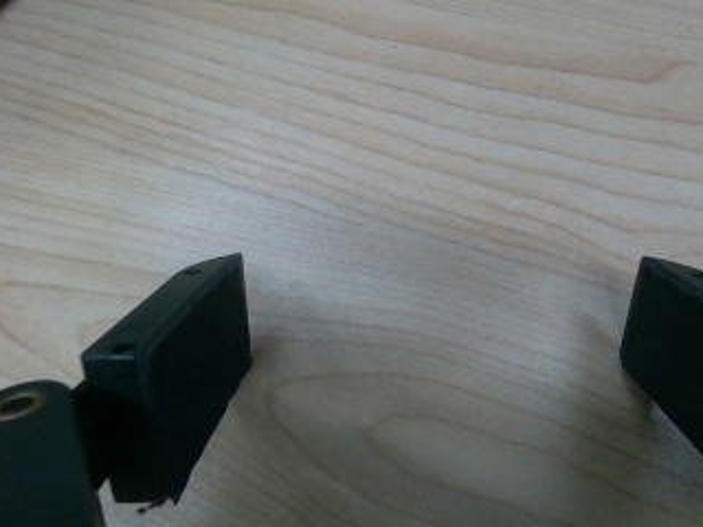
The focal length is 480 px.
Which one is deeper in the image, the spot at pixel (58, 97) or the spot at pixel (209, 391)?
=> The spot at pixel (58, 97).
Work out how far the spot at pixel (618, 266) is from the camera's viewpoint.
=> 0.106 metres.
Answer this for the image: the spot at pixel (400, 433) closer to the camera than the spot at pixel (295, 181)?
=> Yes.
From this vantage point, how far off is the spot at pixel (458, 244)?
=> 0.112 metres.
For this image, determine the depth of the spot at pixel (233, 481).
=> 0.092 metres.
